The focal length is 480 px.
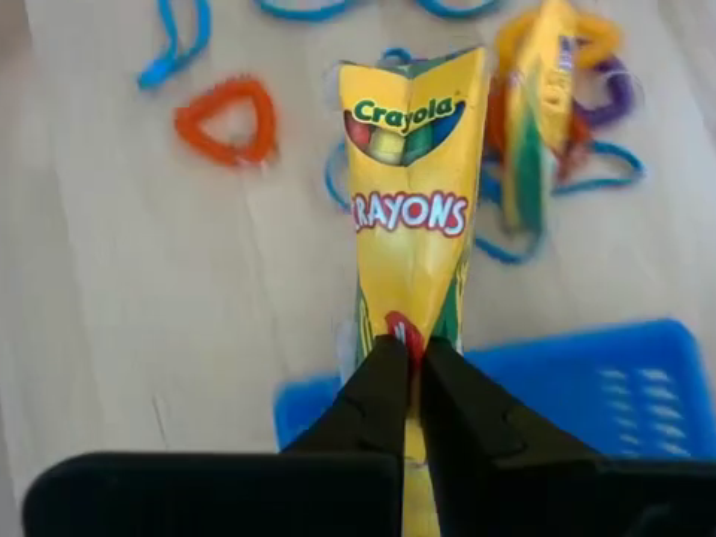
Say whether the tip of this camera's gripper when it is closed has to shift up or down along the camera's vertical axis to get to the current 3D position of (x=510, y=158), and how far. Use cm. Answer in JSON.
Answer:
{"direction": "up", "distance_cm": 7.1}

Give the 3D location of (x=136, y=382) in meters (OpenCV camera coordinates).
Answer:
(-0.106, 0.055, 0.229)

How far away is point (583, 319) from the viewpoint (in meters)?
0.22

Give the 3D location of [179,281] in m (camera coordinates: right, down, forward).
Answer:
(-0.087, 0.006, 0.236)

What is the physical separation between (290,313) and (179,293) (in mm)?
55

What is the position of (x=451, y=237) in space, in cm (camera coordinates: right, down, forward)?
(1.9, -0.6, 10.0)

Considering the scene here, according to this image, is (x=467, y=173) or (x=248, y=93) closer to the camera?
(x=467, y=173)

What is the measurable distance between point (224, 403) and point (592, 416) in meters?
0.17

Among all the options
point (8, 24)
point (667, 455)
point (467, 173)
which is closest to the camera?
point (467, 173)

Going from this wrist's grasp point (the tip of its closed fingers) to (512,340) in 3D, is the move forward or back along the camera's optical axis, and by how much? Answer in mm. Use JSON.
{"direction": "forward", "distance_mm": 115}

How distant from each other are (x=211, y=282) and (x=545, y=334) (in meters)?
0.16

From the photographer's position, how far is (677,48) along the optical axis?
9.59 inches

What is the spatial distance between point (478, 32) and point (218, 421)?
0.23 m

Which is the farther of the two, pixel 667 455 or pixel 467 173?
pixel 667 455

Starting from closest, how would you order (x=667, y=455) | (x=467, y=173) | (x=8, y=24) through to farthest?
1. (x=467, y=173)
2. (x=667, y=455)
3. (x=8, y=24)

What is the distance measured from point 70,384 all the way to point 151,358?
41mm

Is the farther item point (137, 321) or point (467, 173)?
point (137, 321)

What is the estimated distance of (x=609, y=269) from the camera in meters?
0.23

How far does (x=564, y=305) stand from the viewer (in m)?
0.23

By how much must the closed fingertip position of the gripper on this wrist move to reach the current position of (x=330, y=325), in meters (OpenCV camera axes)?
(-0.024, 0.007, 0.120)

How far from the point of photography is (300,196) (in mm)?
240

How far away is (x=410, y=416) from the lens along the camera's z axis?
92 mm

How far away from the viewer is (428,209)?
0.331 ft

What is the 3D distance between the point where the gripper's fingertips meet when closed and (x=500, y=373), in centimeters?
10.6

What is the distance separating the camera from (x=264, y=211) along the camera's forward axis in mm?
240

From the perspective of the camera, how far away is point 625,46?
0.812 ft

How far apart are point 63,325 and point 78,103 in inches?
4.59
